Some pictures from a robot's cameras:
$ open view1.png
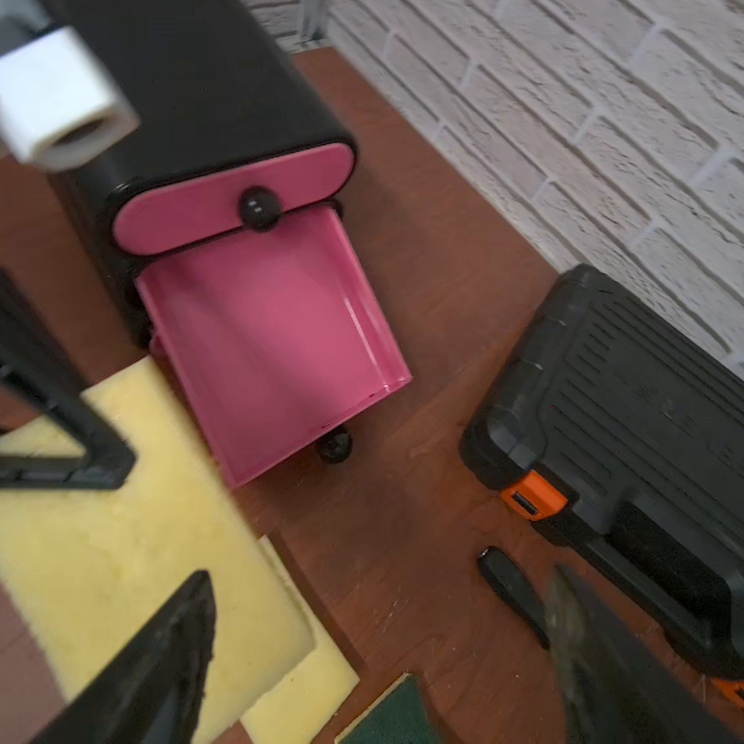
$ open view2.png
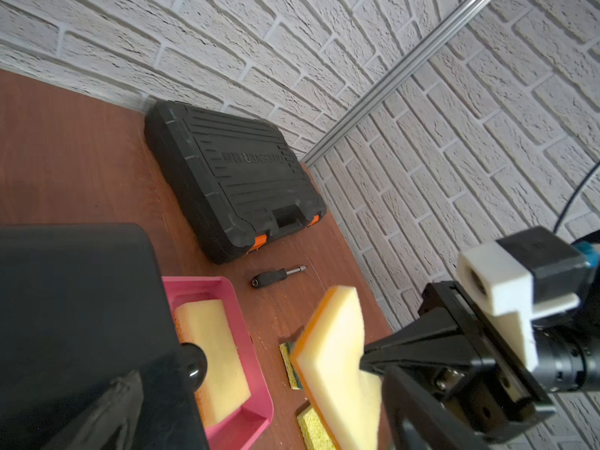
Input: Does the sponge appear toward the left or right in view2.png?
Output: Left
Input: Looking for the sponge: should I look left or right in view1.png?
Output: Left
